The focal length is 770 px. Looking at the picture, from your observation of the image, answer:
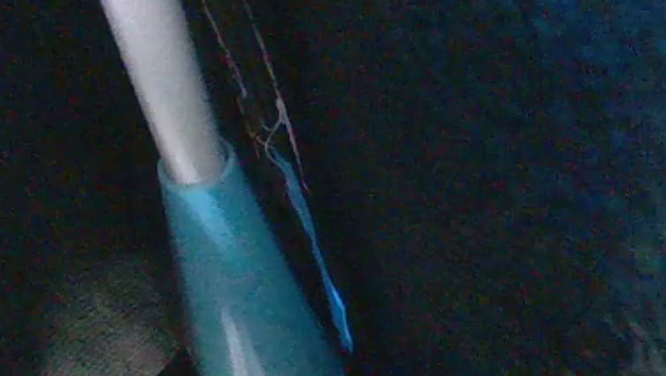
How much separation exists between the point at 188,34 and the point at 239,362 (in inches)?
1.91

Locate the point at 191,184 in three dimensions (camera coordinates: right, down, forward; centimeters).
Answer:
(-1.9, 0.0, 10.2)

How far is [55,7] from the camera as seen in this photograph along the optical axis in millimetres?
128

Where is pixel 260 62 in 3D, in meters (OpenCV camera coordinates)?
(-0.010, -0.018, 0.110)

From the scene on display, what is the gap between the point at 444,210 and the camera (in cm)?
8.6

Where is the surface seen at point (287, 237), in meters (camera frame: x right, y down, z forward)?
(-0.007, 0.008, 0.116)

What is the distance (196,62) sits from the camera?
0.097 m

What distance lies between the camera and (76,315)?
142 mm

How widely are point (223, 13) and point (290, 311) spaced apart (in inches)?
1.72

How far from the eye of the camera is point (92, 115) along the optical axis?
0.452 ft

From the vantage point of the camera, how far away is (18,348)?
131mm

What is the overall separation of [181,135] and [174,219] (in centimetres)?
1.4

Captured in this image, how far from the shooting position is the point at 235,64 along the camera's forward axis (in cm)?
11.0

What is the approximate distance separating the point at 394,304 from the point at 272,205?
0.026 m

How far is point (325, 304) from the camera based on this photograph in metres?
0.119

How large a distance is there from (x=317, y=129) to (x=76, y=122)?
0.054m

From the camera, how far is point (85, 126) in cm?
13.7
